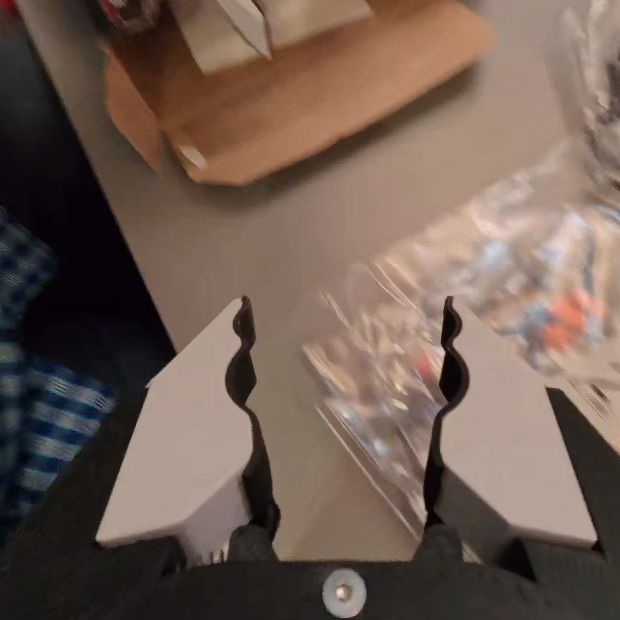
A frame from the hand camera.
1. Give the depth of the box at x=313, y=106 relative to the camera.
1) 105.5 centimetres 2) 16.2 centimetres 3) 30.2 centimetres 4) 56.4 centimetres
3
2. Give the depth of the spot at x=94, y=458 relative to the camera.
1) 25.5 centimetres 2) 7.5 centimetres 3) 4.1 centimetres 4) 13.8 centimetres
2
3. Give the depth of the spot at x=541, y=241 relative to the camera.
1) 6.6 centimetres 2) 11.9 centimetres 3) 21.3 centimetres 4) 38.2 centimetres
3
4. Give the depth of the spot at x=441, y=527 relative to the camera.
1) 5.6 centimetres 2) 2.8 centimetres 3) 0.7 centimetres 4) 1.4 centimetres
1
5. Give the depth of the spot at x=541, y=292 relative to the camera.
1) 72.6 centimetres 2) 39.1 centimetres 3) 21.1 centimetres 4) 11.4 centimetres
3
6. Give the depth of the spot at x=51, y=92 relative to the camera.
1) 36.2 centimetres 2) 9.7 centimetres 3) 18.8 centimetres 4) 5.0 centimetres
1
